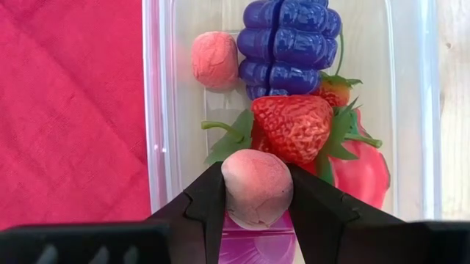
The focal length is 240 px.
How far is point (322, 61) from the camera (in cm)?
10.4
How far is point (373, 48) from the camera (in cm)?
15.4
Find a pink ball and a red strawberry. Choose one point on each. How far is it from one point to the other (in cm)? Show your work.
Pink ball: at (255, 171), depth ≈ 8.6 cm
Red strawberry: at (292, 117), depth ≈ 9.8 cm
Difference in the image plane ≈ 2.6 cm
Depth difference = 9.8 - 8.6 = 1.2 cm
Distance = √(difference in the image plane² + depth difference²) = √(2.6² + 1.2²) = 2.9 cm
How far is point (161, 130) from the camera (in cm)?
13.9
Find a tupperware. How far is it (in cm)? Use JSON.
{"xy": [389, 26], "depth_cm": 15.5}
